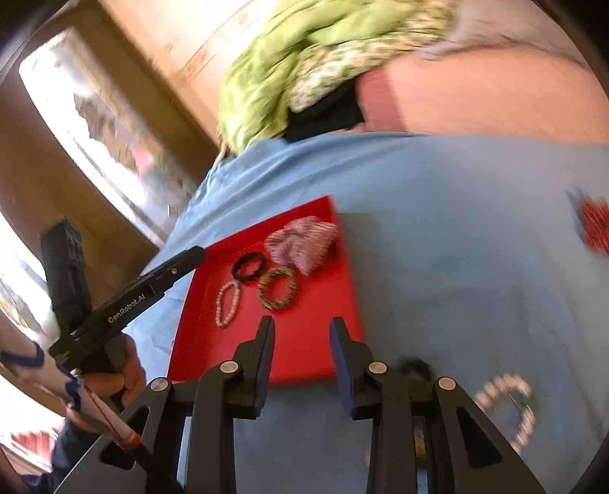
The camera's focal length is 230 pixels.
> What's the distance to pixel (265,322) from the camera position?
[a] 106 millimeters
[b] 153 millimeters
[a] 106 millimeters
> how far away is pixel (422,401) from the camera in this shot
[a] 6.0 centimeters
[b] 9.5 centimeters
[a] 6.0 centimeters
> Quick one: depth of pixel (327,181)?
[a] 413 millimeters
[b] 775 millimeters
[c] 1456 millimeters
[a] 413 millimeters
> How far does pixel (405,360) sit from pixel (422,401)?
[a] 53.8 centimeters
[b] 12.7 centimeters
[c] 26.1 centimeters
[b] 12.7 centimeters
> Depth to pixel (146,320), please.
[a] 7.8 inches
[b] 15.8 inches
[b] 15.8 inches
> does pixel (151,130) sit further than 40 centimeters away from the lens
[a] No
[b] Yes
[b] Yes
